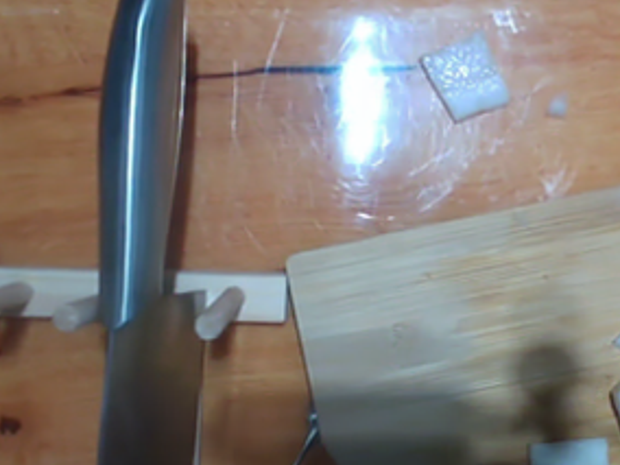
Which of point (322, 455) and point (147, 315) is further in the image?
point (322, 455)

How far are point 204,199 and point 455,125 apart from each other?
4.32 inches

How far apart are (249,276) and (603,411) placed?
0.155m

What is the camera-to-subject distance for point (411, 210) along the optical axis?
1.361ft

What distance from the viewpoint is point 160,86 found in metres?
0.322

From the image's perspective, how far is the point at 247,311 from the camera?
0.399 metres

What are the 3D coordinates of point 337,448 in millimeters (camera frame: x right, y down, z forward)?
(11, 88, 399)

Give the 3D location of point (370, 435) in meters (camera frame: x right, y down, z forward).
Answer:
(0.025, 0.083, 0.398)

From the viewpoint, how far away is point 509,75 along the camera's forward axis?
415 millimetres

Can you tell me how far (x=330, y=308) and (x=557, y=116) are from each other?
0.125m

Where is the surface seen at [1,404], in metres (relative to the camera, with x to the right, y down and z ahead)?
(-0.130, 0.073, 0.418)

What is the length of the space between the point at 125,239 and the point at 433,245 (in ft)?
0.445

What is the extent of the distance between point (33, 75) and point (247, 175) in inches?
3.81

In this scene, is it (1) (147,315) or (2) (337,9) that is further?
(2) (337,9)

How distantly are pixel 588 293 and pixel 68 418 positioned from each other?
0.223 meters

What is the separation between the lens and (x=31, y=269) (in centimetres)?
40.1

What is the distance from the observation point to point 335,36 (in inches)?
16.38

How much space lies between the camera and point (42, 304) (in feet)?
1.310

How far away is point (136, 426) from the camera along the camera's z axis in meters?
0.340

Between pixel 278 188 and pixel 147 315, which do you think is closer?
pixel 147 315

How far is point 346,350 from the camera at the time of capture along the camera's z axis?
0.399 metres
